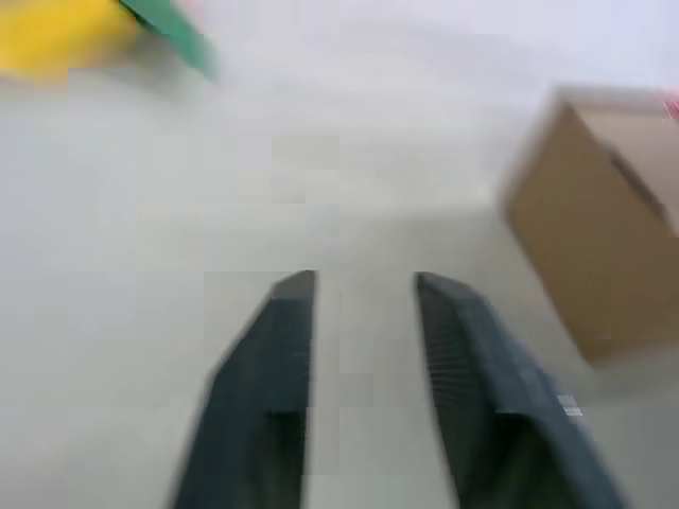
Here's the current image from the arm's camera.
Operator: From the camera, how far is the spot at pixel column 628, row 185 in centimeters?
Robot: 13.6 centimeters
Operator: Tell me the distance from the viewpoint to the spot at pixel column 634, row 197. Answer in centimeters.
Robot: 13.4 centimeters
Operator: Could you work out the distance between the spot at pixel column 634, row 197 and the spot at pixel column 574, row 105 in centimeters?
Robot: 4.4 centimeters
Operator: Measure how far the spot at pixel column 477, row 345 and the spot at pixel column 118, row 39 are from each other. Answer in centimeters.
Robot: 22.2 centimeters
